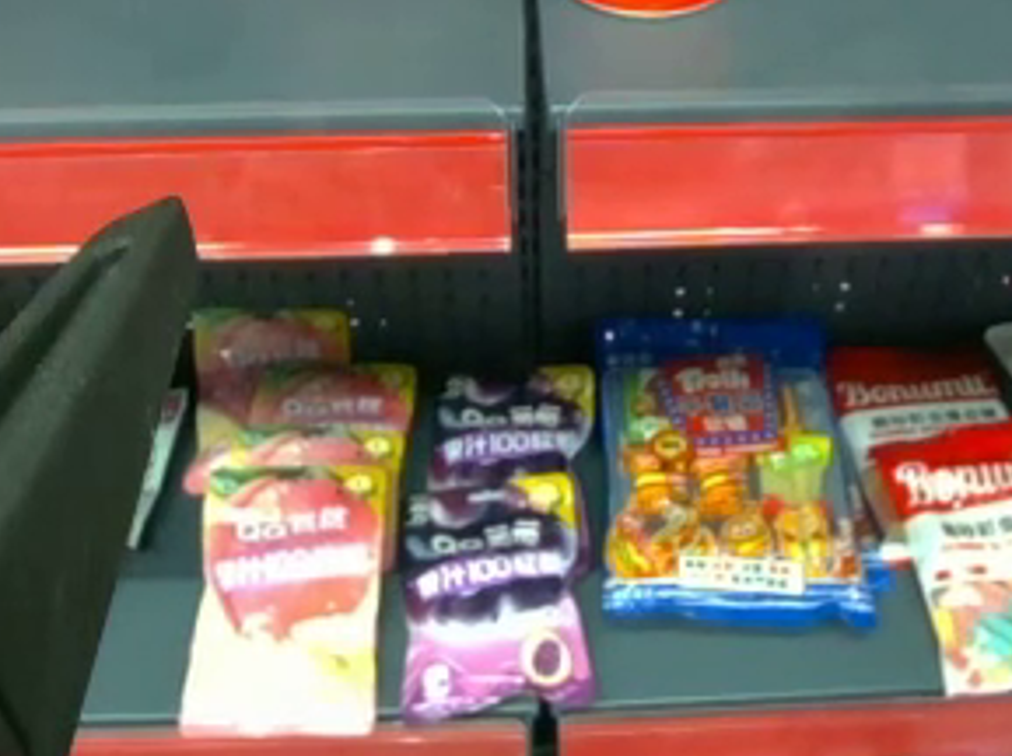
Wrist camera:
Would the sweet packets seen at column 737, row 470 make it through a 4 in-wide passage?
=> No
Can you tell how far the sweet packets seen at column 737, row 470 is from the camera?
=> About 73.3 cm from the camera.
